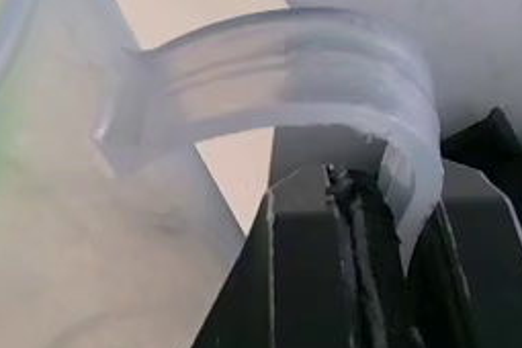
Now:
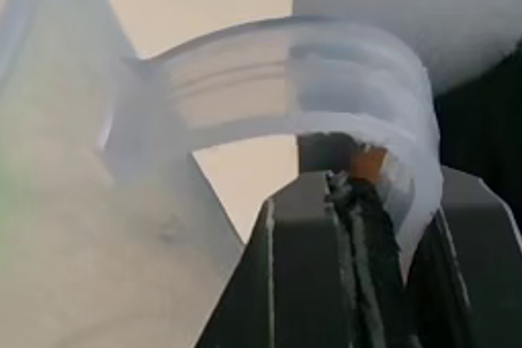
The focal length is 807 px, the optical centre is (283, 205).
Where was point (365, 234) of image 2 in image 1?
on the gripper
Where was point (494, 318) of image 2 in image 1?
on the gripper
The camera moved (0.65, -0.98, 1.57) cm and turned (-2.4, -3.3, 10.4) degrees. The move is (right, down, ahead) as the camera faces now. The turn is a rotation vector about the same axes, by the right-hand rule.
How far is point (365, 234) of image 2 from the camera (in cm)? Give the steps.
Same point in image 1: it moves with the camera, so can't triangulate
Estimated depth: about 7.3 cm
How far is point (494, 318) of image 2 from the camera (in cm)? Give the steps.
Same point in image 1: it moves with the camera, so can't triangulate
Estimated depth: about 6.3 cm
